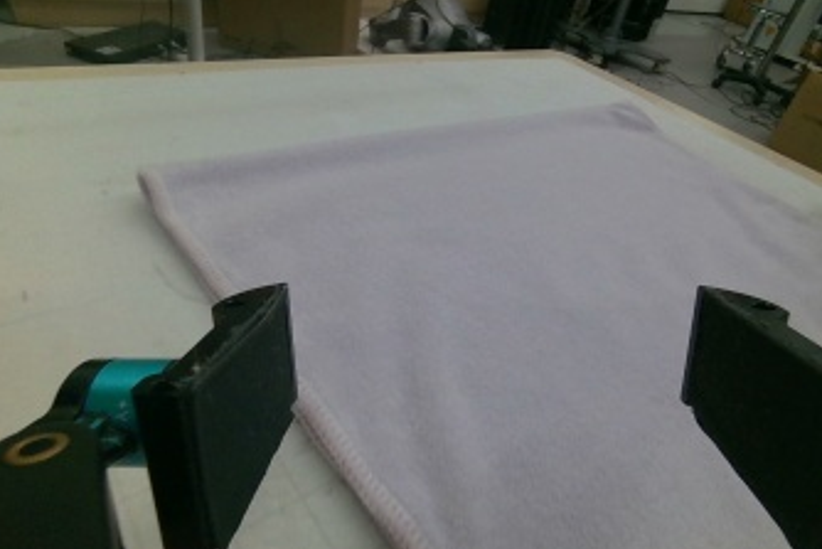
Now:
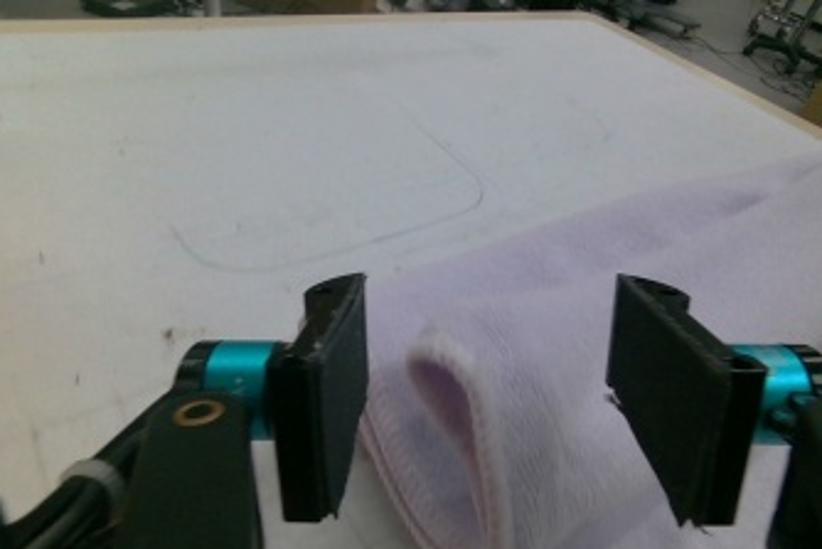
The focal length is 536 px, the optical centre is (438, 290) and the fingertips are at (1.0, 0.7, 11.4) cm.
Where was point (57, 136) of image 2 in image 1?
[41, 178]
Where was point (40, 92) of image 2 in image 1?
[25, 136]
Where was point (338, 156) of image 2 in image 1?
[317, 191]
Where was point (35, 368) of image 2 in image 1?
[17, 403]
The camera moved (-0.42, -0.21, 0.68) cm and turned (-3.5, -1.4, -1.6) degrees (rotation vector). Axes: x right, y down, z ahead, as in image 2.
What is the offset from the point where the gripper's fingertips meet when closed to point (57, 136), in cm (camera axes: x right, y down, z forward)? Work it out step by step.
In image 1: (41, 178)
Lens distortion: small
Corrected for the turn = (41, 178) rotated by (3.5, 1.4, 1.6) degrees = (59, 135)
Shift in x = 59 - 57 = 2 px, too small to triangulate
Depth by eye: about 23.2 cm
Right of the camera: about -16.7 cm
Down from the camera: about -6.7 cm
From the fingertips = (right, down, depth) - fingertips = (-16.7, -6.7, 23.2) - (1.0, 0.7, 11.4) = (-17.7, -7.4, 11.8) cm
Between the fingers? no
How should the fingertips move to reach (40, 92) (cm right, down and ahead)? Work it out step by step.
In image 1: (25, 136)
Lens distortion: small
Corrected for the turn = (25, 136) rotated by (3.5, 1.4, 1.6) degrees = (42, 92)
Shift in x = 42 - 40 = 2 px, too small to triangulate
Depth by eye: about 25.4 cm
Right of the camera: about -19.1 cm
Down from the camera: about -9.5 cm
From the fingertips = (right, down, depth) - fingertips = (-19.1, -9.5, 25.4) - (1.0, 0.7, 11.4) = (-20.1, -10.2, 14.0) cm
Between the fingers? no
